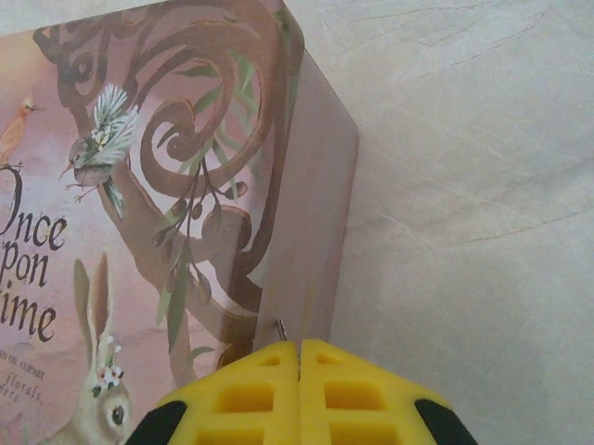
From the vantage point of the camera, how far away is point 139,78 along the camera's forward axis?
110mm

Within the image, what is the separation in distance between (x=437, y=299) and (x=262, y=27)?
0.382ft

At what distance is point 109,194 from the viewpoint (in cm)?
10.7

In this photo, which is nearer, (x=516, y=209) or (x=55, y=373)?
(x=55, y=373)

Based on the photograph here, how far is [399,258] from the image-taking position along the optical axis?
0.15m

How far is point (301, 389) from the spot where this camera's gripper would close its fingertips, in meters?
0.03

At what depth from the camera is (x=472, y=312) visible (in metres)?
0.14

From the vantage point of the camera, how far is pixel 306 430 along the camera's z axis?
5.6cm

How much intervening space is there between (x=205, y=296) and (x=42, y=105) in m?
0.10

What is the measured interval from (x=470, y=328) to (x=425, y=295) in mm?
20

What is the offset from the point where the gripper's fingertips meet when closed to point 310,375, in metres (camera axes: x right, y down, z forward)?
(0.002, -0.005, -0.020)

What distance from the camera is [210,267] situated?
0.296 ft

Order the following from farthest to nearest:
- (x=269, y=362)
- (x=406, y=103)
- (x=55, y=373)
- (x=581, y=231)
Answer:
(x=406, y=103)
(x=581, y=231)
(x=55, y=373)
(x=269, y=362)

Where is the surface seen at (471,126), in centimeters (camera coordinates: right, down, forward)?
(7.4, -4.0, 14.9)

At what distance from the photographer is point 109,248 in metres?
0.10

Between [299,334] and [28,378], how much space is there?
8.4cm

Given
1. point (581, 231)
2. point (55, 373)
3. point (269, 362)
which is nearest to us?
point (269, 362)

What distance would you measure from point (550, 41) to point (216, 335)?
0.537ft

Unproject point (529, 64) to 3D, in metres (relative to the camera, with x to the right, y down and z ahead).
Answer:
(0.094, -0.063, 0.143)

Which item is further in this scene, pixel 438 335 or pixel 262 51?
pixel 438 335

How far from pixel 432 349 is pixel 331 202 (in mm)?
70

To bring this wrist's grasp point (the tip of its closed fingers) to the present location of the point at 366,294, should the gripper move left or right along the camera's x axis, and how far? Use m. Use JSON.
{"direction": "right", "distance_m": 0.030}

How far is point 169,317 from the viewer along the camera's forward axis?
92mm

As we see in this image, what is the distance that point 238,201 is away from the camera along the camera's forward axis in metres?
0.09

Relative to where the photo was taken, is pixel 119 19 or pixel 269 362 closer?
pixel 269 362

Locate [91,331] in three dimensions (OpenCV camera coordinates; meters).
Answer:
(-0.056, 0.030, 0.102)

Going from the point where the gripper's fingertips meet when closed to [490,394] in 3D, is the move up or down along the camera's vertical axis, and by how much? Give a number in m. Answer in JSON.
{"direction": "down", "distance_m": 0.028}
